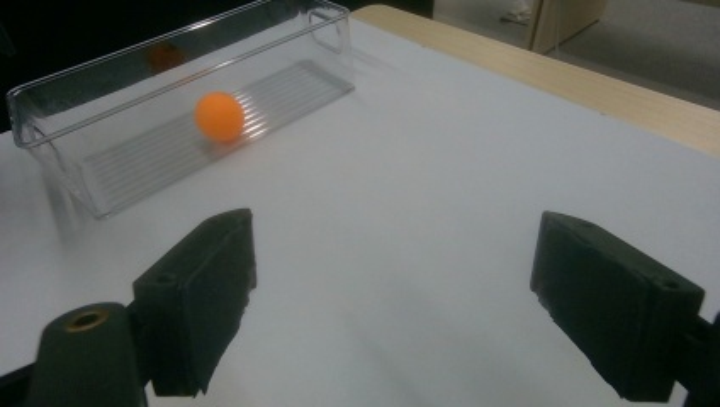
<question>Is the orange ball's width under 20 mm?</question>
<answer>No</answer>
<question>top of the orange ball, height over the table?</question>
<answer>Its top is 51 mm up.</answer>
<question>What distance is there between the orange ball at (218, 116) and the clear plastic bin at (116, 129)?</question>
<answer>approx 72 mm</answer>
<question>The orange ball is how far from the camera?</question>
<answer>Its depth is about 296 mm.</answer>
